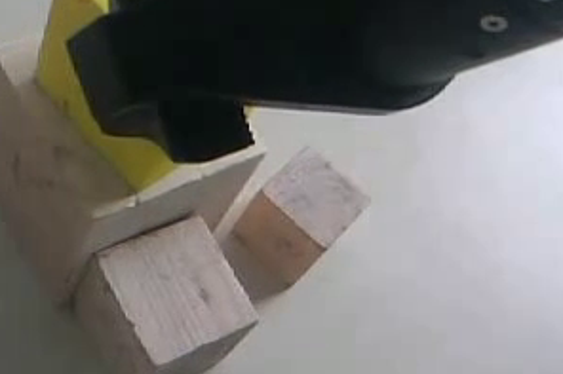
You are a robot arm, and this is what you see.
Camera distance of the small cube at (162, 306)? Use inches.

It's about 14.0 in away.

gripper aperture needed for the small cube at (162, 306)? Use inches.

Looks like 2.5 in.

